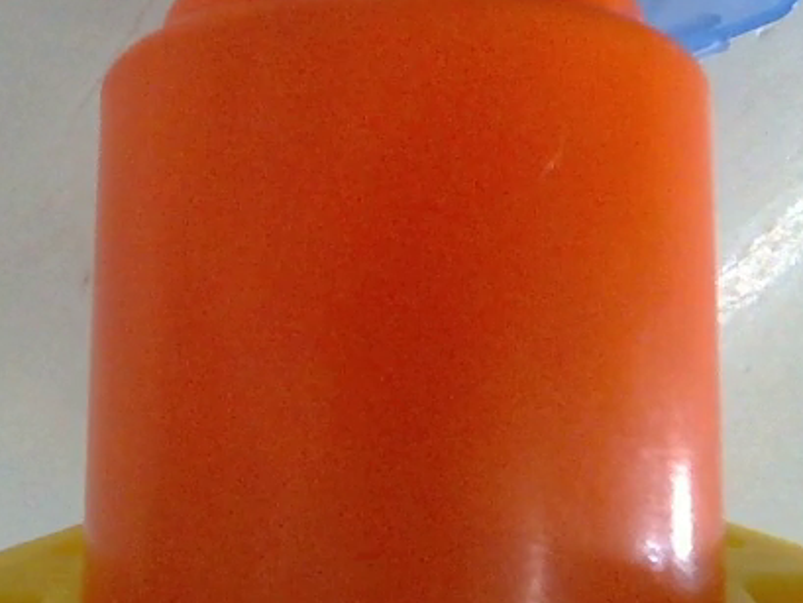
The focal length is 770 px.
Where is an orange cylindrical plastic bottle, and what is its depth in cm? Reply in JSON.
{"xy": [405, 472], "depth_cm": 5.4}
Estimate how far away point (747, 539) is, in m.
0.08
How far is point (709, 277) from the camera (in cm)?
6.7
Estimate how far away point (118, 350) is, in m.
0.06
